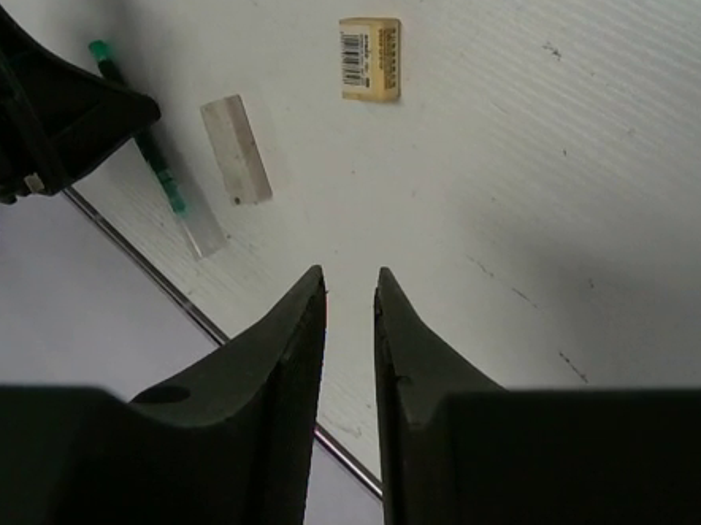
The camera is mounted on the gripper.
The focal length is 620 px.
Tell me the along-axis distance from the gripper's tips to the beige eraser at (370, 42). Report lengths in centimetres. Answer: 12.5 cm forward.
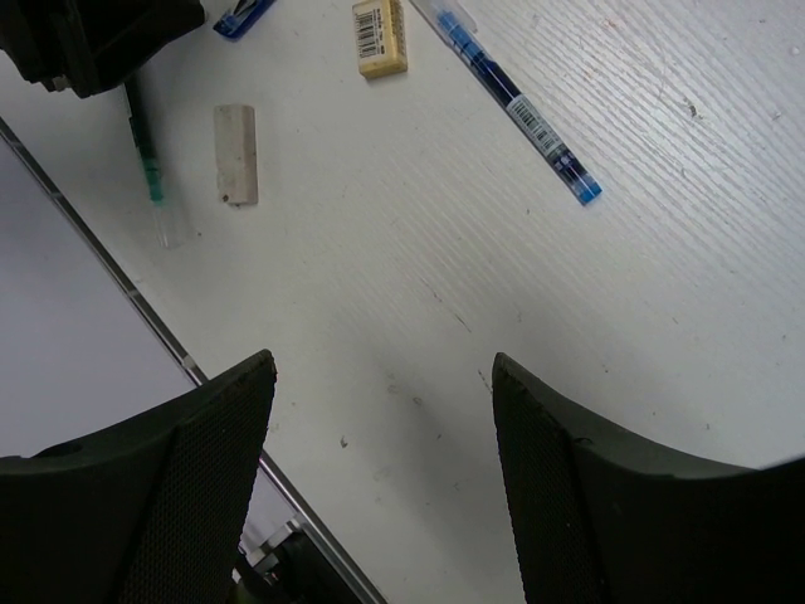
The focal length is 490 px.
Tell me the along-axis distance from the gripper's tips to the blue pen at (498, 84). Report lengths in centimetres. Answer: 14.0 cm forward.
